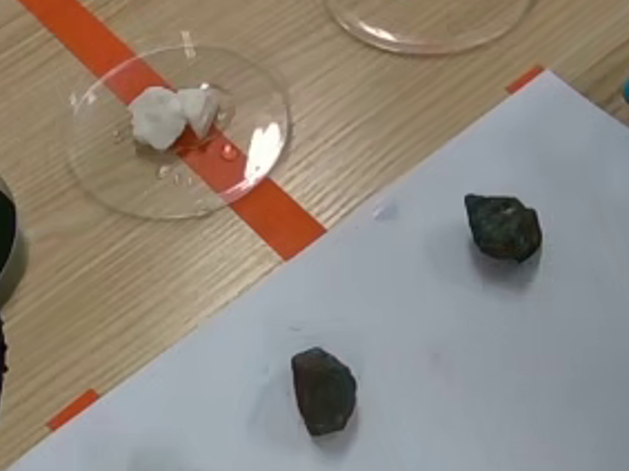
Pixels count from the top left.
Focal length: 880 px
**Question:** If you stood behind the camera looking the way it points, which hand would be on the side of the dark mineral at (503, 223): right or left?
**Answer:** Right.

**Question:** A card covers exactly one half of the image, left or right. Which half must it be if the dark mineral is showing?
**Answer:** Left.

